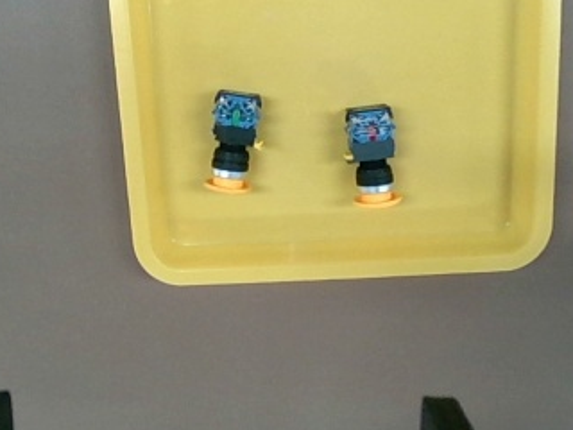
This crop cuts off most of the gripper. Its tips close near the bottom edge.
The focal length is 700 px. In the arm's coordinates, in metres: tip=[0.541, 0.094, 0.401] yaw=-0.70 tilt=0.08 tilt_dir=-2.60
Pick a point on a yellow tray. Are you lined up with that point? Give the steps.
Yellow tray: at (436, 24)
Where the gripper would land: (266, 136)
Offset right in the picture ≈ 0.134 m
Offset up in the picture ≈ 0.088 m
Picture right, in the arm's axes = (cos(yaw), sin(yaw)) = (cos(-0.70), sin(-0.70)) = (0.765, -0.644)
Picture up, in the arm's axes = (-sin(yaw), cos(yaw)) = (0.644, 0.765)
Move = offset right × picture right + offset up × picture up = 0.134 × (0.765, -0.644) + 0.088 × (0.644, 0.765) = (0.159, -0.019) m
Goal = tip + move = (0.541, 0.094) + (0.159, -0.019) = (0.700, 0.075) m
Distance to move = √(0.159² + (-0.019)²) = 0.160 m
Lined up (within 0.02 m)? 0.160 ≥ 0.02, so no
